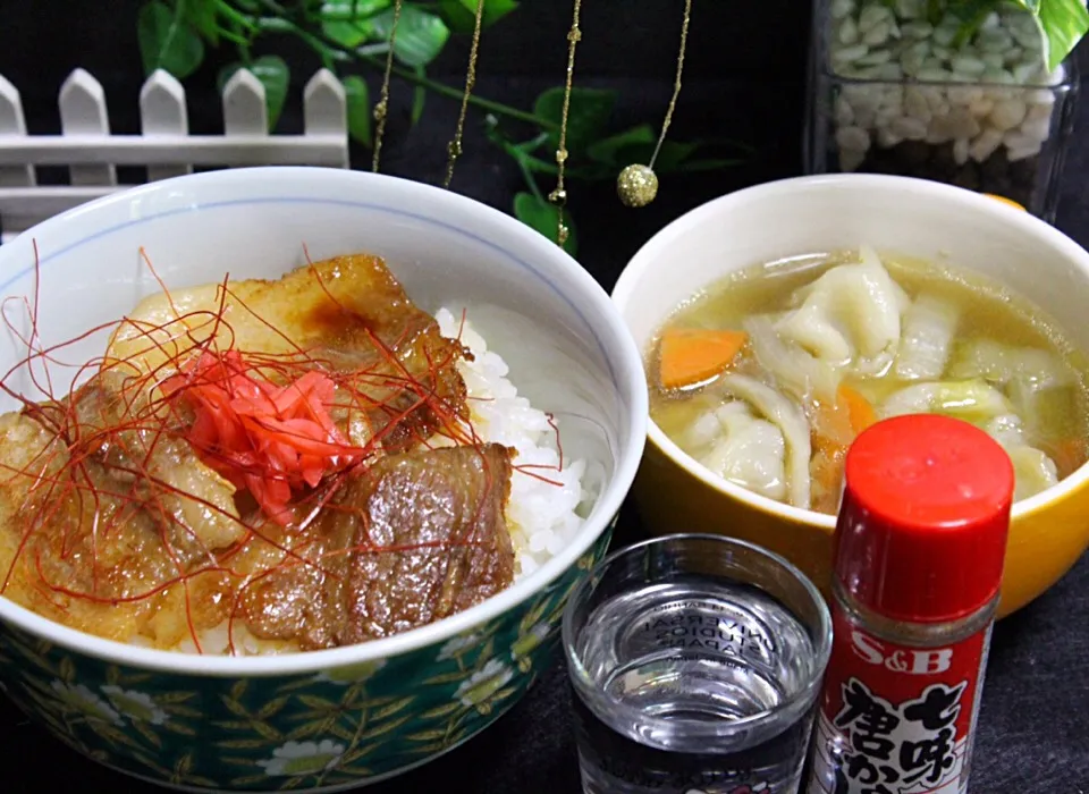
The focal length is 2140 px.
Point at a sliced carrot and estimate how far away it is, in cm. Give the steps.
Pixel: (697, 354)
Opposite edges: (660, 366), (748, 337)
Apparent size = sqrt((748 - 660)**2 + (366 - 337)**2) = 93 px
True size ~ 2.4 cm
Distance from the camera = focal length * true size / apparent size = 2140 * 2.4 / 93 = 55.2 cm
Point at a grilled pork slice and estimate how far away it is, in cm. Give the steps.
Pixel: (313, 336)
Opposite edges: (136, 309), (456, 370)
Apparent size = sqrt((456 - 136)**2 + (370 - 309)**2) = 326 px
True size ~ 8.2 cm
Distance from the camera = focal length * true size / apparent size = 2140 * 8.2 / 326 = 53.8 cm
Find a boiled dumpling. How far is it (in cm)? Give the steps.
Pixel: (850, 315)
Opposite edges: (800, 345), (900, 287)
Apparent size = sqrt((900 - 800)**2 + (345 - 287)**2) = 116 px
True size ~ 3.0 cm
Distance from the camera = focal length * true size / apparent size = 2140 * 3.0 / 116 = 55.3 cm
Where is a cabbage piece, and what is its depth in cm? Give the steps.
Pixel: (948, 400)
Opposite edges: (885, 400), (1009, 402)
Apparent size = sqrt((1009 - 885)**2 + (402 - 400)**2) = 124 px
True size ~ 3.1 cm
Distance from the camera = focal length * true size / apparent size = 2140 * 3.1 / 124 = 53.5 cm
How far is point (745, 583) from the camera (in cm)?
48.1
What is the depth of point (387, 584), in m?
0.47
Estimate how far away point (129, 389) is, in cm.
51.4
